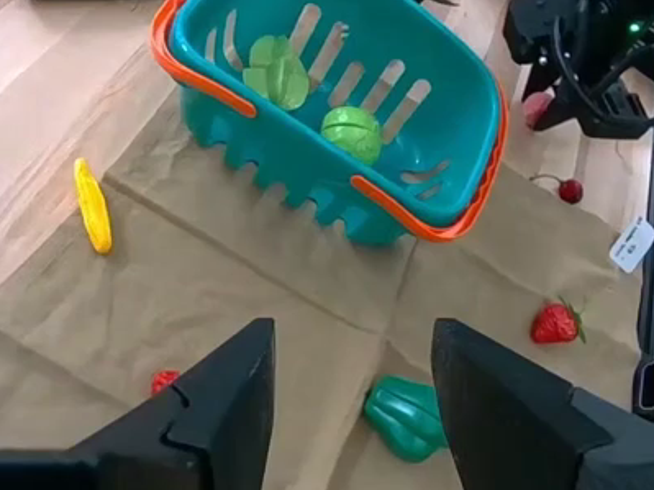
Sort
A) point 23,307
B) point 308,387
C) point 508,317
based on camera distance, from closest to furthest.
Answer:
point 23,307, point 308,387, point 508,317

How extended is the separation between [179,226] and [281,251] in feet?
0.238

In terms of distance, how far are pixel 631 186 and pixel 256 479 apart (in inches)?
23.64

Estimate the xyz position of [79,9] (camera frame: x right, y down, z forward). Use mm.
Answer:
(-187, -178, 397)

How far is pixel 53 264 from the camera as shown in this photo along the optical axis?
317 mm

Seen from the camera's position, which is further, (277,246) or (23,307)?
(277,246)

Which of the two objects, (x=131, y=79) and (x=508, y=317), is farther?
(x=508, y=317)

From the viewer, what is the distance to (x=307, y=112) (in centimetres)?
44.0

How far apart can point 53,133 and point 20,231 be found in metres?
0.075

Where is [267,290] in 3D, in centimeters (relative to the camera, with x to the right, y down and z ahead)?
(-4.1, 3.2, 36.3)

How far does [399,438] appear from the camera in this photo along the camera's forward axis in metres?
0.332

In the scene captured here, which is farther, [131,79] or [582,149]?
[582,149]

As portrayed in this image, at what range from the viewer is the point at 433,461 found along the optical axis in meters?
0.356

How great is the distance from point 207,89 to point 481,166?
188 millimetres

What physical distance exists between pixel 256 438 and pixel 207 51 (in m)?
0.350

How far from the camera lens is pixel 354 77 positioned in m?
0.443

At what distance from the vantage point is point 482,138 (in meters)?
0.382

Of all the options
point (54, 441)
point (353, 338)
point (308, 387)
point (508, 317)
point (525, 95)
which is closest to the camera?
point (54, 441)

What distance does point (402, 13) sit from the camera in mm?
391

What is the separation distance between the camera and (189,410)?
0.066 meters

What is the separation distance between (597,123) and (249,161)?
11.47 inches

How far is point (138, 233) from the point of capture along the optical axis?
1.132 ft

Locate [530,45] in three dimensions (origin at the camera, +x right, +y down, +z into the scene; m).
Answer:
(0.168, -0.165, 0.444)
